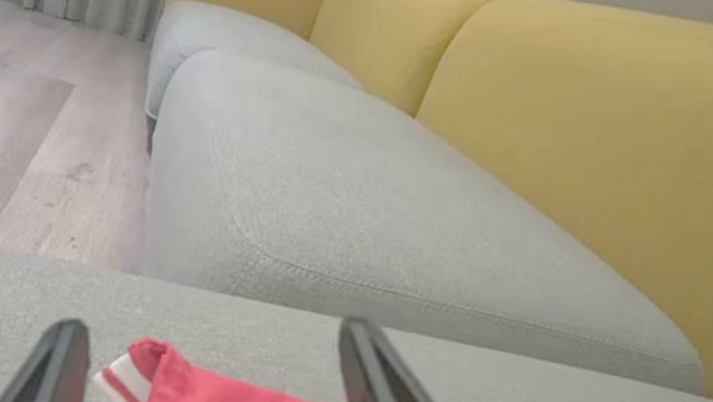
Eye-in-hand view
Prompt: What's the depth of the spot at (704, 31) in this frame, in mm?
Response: 1061 millimeters or so.

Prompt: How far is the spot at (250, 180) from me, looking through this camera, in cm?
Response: The spot at (250, 180) sits about 67.9 centimeters away.

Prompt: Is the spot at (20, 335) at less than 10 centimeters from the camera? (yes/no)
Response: No.

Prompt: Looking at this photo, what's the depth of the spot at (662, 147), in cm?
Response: I'd say 96.9 centimeters.

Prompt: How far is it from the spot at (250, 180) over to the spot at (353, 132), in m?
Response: Somewhere around 0.326 meters.

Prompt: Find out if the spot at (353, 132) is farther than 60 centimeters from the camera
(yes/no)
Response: Yes.

